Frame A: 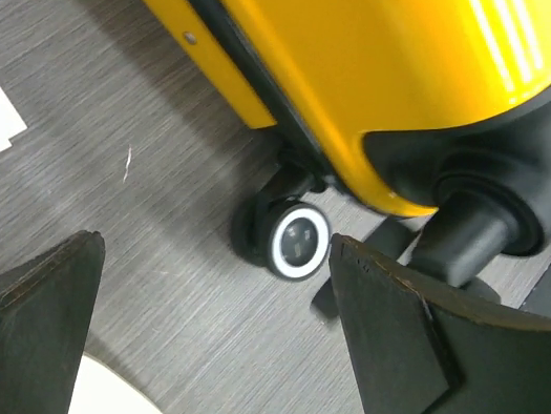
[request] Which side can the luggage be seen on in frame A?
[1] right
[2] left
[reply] 1
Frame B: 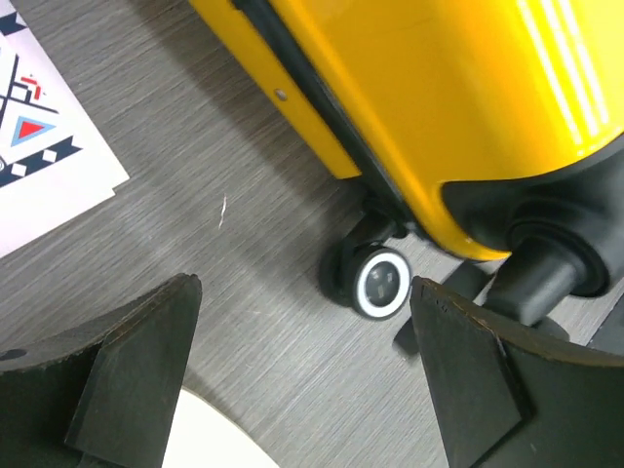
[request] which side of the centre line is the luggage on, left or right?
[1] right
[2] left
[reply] 1
